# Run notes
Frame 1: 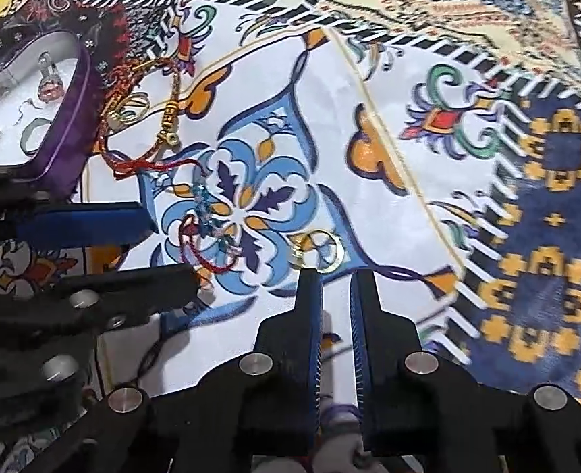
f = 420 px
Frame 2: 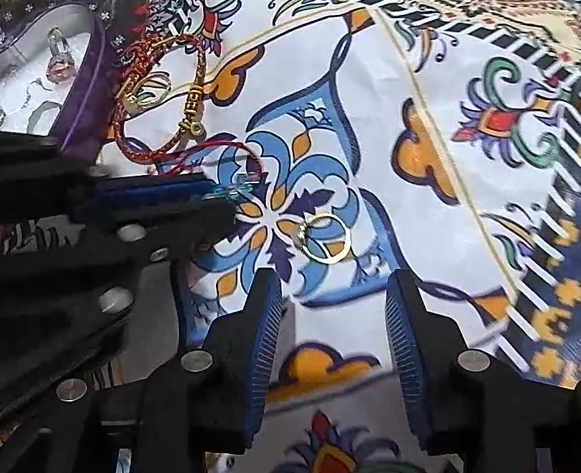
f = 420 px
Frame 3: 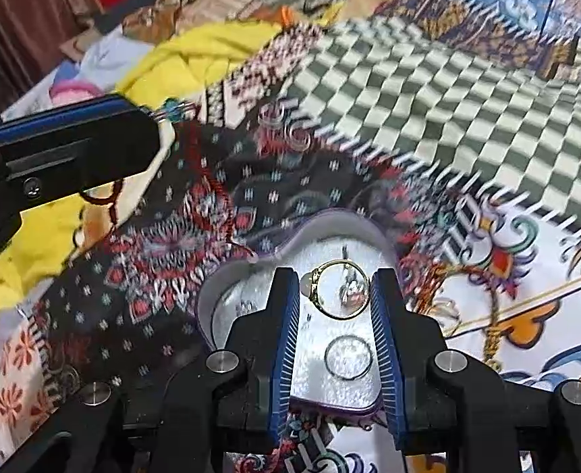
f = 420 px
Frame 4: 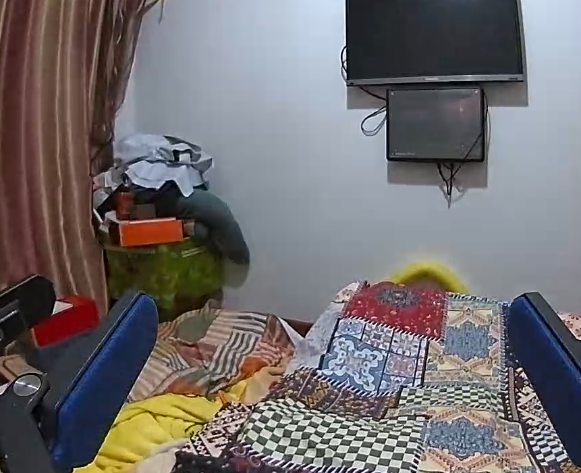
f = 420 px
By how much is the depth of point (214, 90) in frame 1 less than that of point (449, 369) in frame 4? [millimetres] 612 millimetres
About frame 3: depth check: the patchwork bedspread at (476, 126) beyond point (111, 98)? Yes
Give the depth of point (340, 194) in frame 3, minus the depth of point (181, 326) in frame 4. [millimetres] -1117 millimetres
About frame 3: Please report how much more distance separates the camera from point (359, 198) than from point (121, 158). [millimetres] ~144 millimetres
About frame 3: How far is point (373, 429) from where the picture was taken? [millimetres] ~182 millimetres
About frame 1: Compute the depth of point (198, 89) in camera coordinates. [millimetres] ~193 millimetres
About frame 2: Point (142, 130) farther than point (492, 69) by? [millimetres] ~39 millimetres
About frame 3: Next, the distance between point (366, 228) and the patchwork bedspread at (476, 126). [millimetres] ~103 millimetres
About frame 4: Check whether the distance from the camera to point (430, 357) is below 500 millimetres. No
